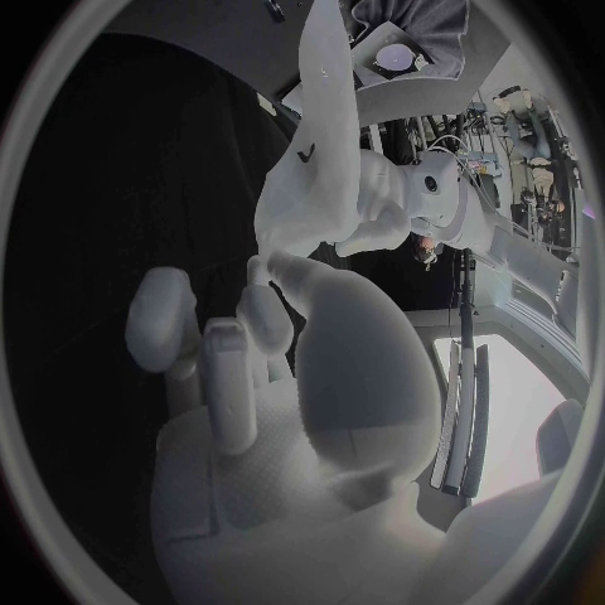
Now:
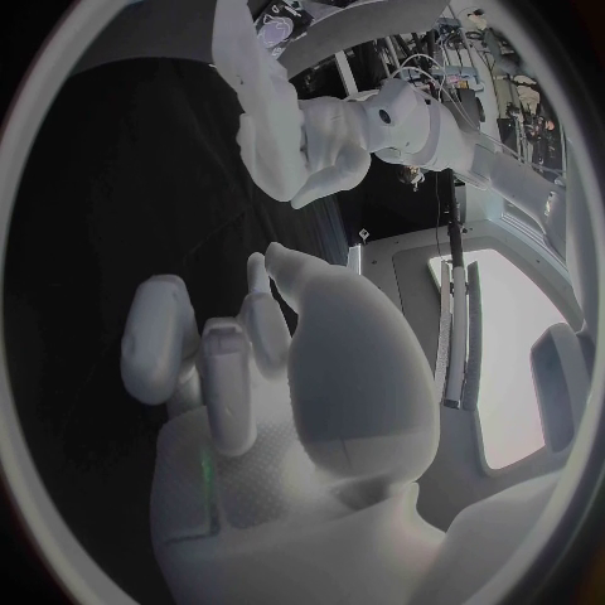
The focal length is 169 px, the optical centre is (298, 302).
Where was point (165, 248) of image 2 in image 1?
[182, 256]
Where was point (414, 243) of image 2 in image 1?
[421, 322]
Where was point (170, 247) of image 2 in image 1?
[187, 257]
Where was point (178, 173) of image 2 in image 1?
[211, 190]
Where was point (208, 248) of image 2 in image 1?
[223, 273]
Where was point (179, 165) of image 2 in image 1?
[214, 183]
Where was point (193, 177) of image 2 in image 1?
[224, 199]
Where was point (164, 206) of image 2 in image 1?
[191, 214]
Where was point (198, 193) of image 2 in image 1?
[225, 216]
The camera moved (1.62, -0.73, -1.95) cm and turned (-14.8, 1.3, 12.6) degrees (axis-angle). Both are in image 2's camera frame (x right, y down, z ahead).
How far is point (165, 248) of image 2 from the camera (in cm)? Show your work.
Same point in image 1: (182, 256)
Lens distortion: too large to triangulate
Depth ≈ 40.2 cm
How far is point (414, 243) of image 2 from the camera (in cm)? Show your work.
Same point in image 1: (421, 322)
Lens distortion: too large to triangulate
Depth ≈ 226.4 cm
